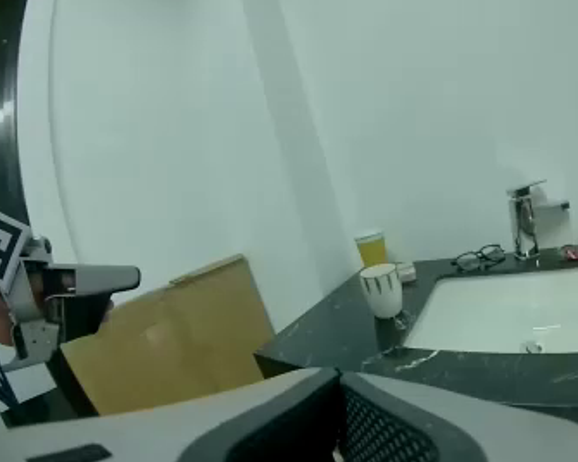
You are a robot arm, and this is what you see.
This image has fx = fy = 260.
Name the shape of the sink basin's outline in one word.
Rectangular

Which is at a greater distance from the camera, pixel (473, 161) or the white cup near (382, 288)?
pixel (473, 161)

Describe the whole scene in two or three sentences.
A dark, marbled counter with a white sink and a metal faucet stands against a plain pale wall. Two cups and a pair of glasses are on the counter, and a large brown cardboard piece leans near its left end. Parts of gripper equipment show at the left and bottom edges of the view.

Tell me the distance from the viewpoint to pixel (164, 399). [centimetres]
65.6 cm

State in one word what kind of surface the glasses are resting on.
Countertop

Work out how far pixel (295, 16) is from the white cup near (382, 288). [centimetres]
95.8 cm

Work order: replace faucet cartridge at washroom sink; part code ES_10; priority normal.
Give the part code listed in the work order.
ES_10

